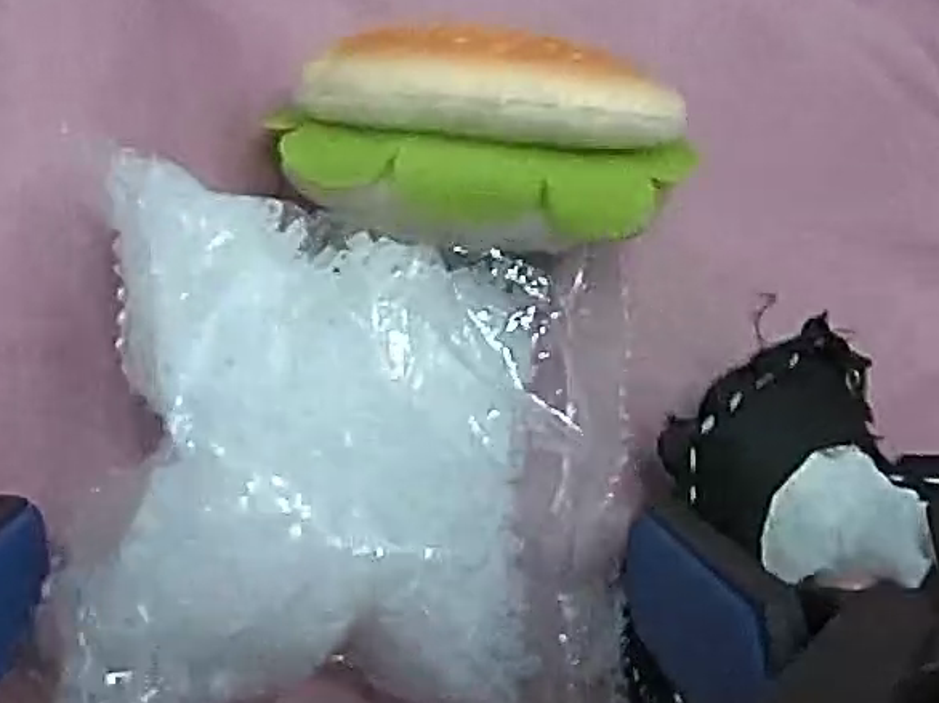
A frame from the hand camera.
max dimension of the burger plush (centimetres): 6.3
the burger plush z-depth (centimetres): 16.7
